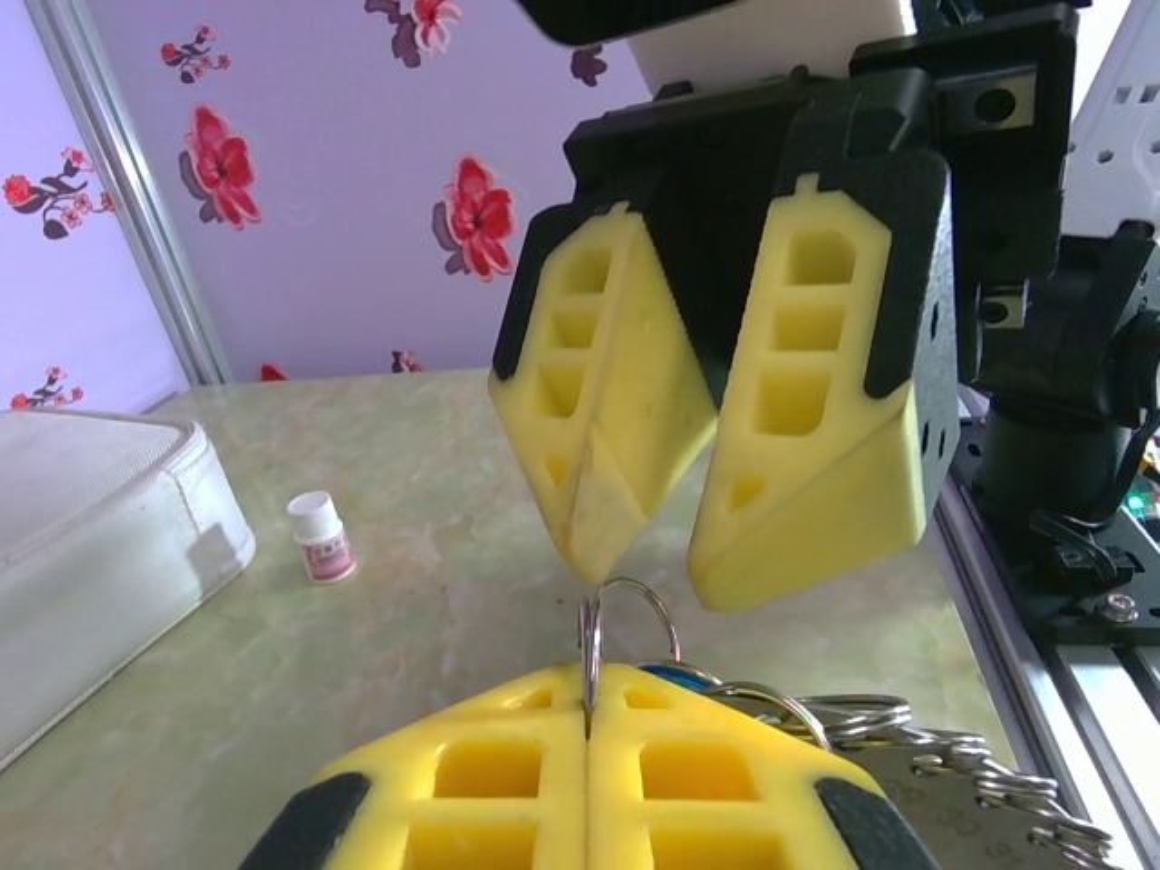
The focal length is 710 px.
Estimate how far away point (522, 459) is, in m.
0.123
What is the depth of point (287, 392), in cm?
73.6
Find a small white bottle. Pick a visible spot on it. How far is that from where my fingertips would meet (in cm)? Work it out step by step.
Where the fingertips would meet: at (588, 657), depth ≈ 9.5 cm
Small white bottle: at (319, 535), depth ≈ 41.5 cm
Forward = object depth - fingertip depth = 41.5 - 9.5 = 32.0 cm
Right of the fingertips ≈ -15.3 cm
Down from the fingertips ≈ 2.9 cm
Total distance = √(forward² + right² + down²) = √(32.0² + (-15.3)² + 2.9²) = 35.6 cm
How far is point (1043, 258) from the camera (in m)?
0.130
